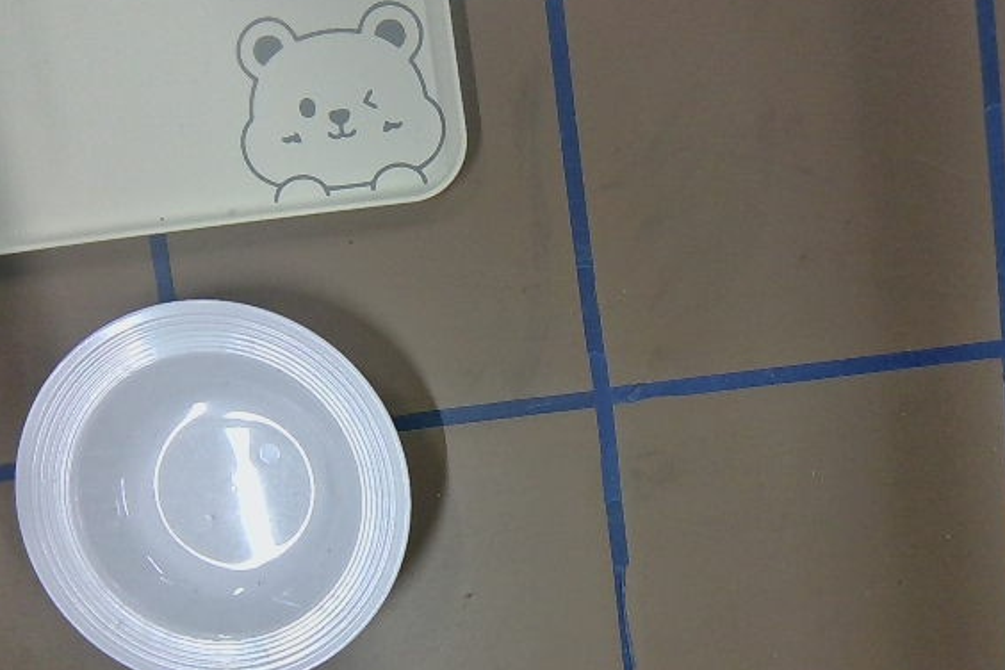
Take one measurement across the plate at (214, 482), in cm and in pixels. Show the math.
Actual span ≈ 22.0 cm
Edge pixels: (16, 495), (408, 495)
Apparent span = 408 - 16 = 392 px
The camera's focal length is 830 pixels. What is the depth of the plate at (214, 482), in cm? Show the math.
Depth = focal length × actual span / apparent span = 830 × 22.0 / 392 = 46.6 cm
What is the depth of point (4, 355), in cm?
48.6
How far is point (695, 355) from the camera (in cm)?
48.0
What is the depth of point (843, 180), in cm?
46.7
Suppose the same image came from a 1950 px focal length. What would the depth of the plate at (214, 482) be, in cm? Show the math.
Depth = focal length × actual span / apparent span = 1950 × 22.0 / 392 = 109.4 cm
